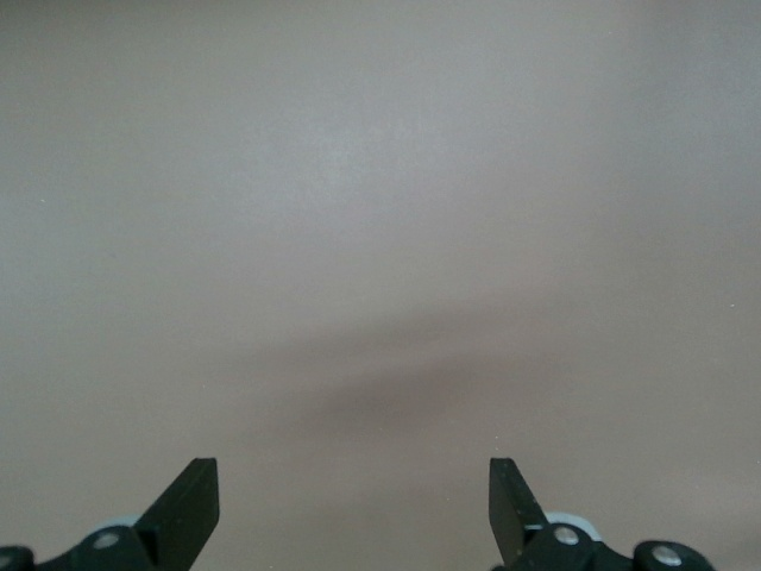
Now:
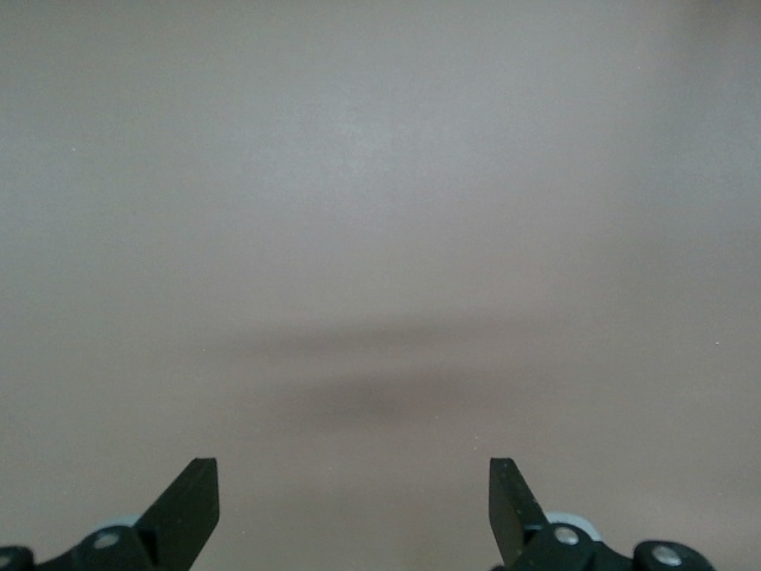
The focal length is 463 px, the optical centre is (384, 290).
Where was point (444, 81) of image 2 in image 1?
[410, 77]
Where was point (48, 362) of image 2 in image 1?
[47, 420]
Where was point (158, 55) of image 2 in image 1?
[115, 92]
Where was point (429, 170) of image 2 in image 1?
[408, 170]
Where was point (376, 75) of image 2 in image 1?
[340, 80]
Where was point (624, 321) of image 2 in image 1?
[632, 297]
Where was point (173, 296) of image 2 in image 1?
[164, 336]
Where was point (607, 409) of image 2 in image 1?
[627, 390]
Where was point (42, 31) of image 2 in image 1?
out of view
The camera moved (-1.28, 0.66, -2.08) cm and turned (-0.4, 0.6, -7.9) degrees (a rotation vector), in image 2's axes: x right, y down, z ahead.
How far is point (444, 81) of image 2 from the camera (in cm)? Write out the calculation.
Same point in image 1: (410, 77)
Lens distortion: small
With the camera's turn undone = (410, 77) rotated by (0.4, -0.6, 7.9) degrees = (435, 79)
Shift in x = 435 - 444 = -9 px, too small to triangulate
Estimated depth ~ 53.9 cm
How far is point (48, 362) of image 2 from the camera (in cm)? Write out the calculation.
Same point in image 1: (47, 420)
Lens distortion: small
With the camera's turn undone = (47, 420) rotated by (0.4, -0.6, 7.9) degrees = (25, 369)
Shift in x = 25 - 48 = -23 px
Pixels from centre = 25 - 384 = -359 px
Depth = (focal length * move right - pixels from centre * move ahead) / shift = (463 * (-1.28) - (-359) * (-2.08)) / (-23) = (-592.64 - 746.72) / (-23) = -1339.36 / (-23) = 58.2 cm
